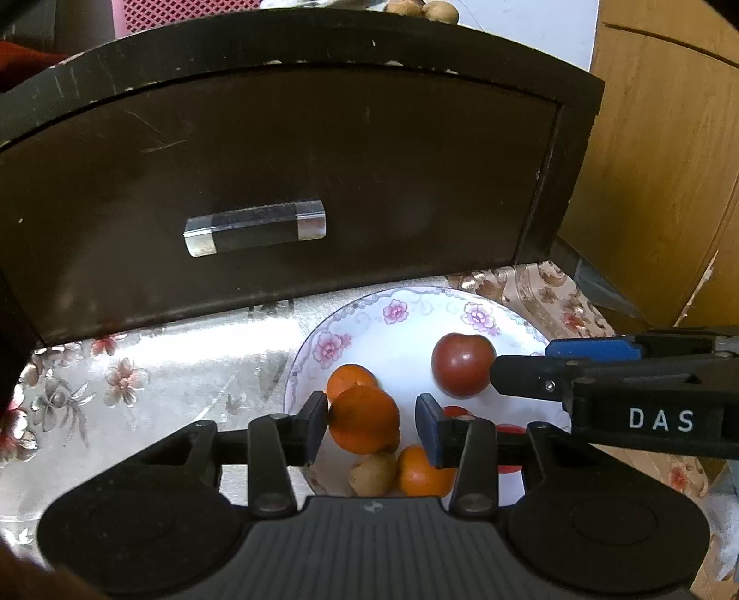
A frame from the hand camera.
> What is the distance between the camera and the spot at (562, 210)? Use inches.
~11.0 in
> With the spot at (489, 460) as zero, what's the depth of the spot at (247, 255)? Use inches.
~5.9 in
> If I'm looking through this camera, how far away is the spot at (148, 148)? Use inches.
~6.0 in
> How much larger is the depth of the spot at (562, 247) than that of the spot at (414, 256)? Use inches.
~20.9 in
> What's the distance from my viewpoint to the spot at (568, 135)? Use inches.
~8.7 in
